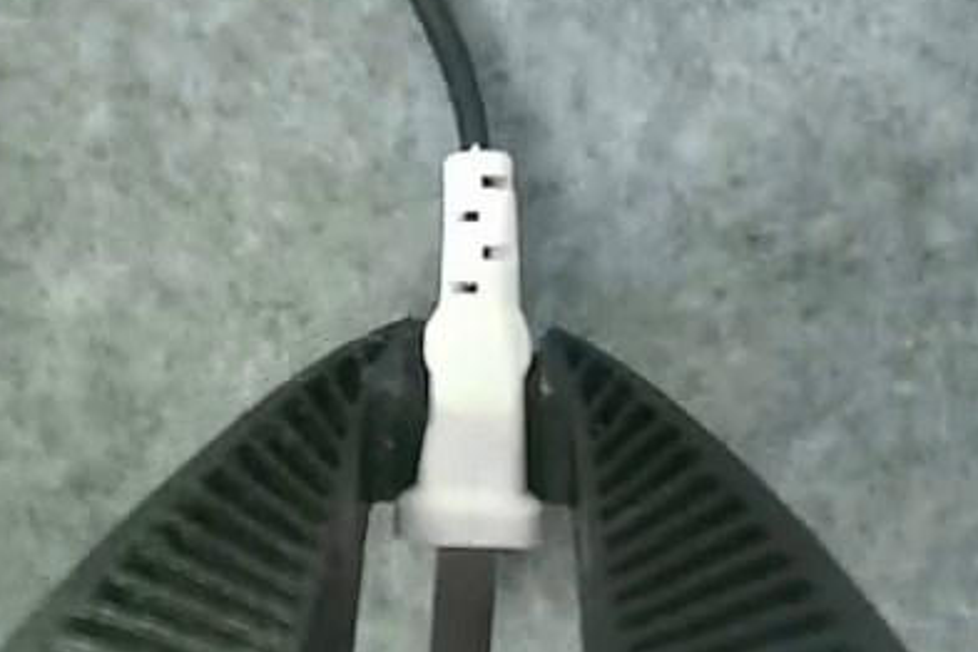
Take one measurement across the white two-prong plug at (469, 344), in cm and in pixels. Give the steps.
Real size ≈ 4.2 cm
Edges: (469, 150), (469, 546)
Size in pixels = 546 - 150 = 396 px
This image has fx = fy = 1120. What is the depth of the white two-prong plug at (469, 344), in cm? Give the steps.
Depth = focal length × real size / size in pixels = 1120 × 4.2 / 396 = 11.9 cm
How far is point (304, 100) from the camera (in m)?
0.130
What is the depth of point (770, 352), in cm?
12.9
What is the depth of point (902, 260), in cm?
12.9
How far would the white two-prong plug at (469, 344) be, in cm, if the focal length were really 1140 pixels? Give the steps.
Depth = focal length × real size / size in pixels = 1140 × 4.2 / 396 = 12.1 cm
